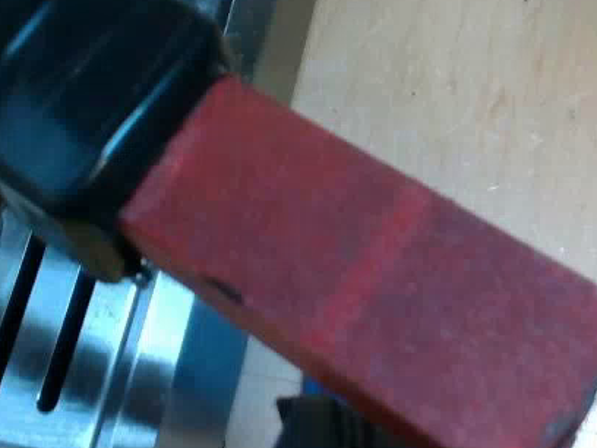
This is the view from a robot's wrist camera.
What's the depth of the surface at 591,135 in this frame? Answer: about 29.3 centimetres
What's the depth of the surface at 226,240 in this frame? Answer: about 8.5 centimetres
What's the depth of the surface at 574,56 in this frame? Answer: about 30.4 centimetres
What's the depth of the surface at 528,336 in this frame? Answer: about 7.9 centimetres
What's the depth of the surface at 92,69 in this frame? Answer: about 8.8 centimetres
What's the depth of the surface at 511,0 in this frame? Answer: about 31.4 centimetres
